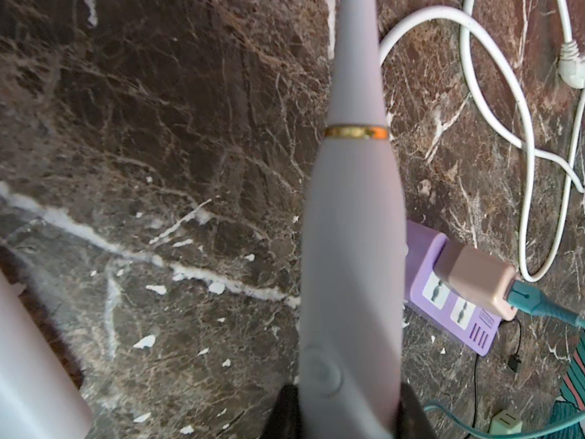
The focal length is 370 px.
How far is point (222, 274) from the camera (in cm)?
18.3
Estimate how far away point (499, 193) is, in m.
0.366
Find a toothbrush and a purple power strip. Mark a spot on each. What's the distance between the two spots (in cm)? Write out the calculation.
Toothbrush: at (354, 198), depth ≈ 7.4 cm
Purple power strip: at (431, 297), depth ≈ 25.9 cm
Offset in the image plane ≈ 8.9 cm
Depth offset = 25.9 - 7.4 = 18.5 cm
Total distance = sqrt(offset in the image plane^2 + depth offset^2) = sqrt(8.9^2 + 18.5^2) = 20.5 cm
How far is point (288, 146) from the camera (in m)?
0.194
